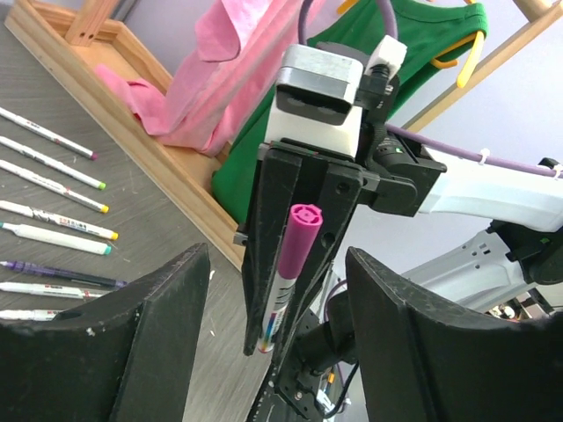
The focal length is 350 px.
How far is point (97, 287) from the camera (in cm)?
37.3
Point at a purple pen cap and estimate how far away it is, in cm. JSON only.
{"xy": [305, 219], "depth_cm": 12.5}
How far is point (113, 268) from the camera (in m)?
0.40
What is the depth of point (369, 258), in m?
0.12
